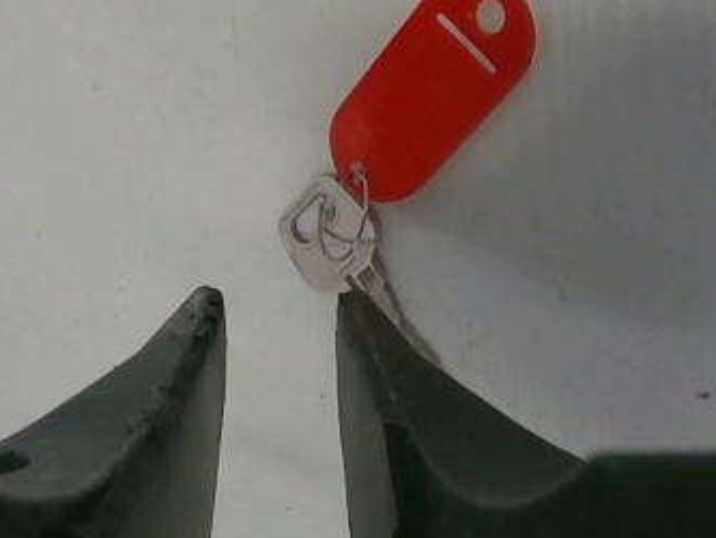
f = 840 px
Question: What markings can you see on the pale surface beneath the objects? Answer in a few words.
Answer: Small dark specks

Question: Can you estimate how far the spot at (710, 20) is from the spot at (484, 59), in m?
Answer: 0.035 m

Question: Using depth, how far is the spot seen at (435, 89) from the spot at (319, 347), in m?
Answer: 0.066 m

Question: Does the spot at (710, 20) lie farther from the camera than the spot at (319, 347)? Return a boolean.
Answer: false

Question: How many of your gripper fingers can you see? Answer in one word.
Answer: Two

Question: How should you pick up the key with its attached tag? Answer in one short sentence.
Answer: Close your fingers gently on opposite edges of the flat tag and lift slowly, letting the key hang from the ring.

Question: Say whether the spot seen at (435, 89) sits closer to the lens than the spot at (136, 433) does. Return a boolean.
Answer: false

